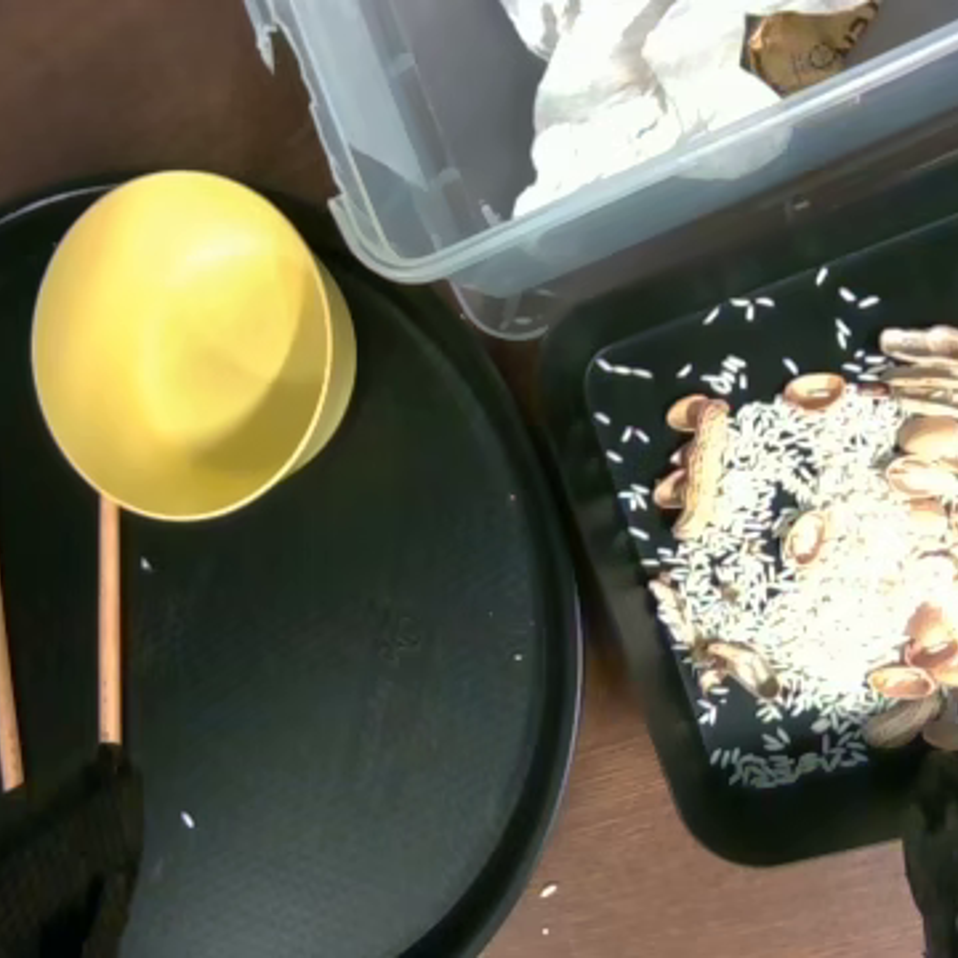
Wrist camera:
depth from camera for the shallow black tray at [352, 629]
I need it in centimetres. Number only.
33.6

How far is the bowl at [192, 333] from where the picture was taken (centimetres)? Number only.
34.2

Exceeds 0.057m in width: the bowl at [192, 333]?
yes

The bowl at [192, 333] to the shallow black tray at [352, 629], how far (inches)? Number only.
5.2

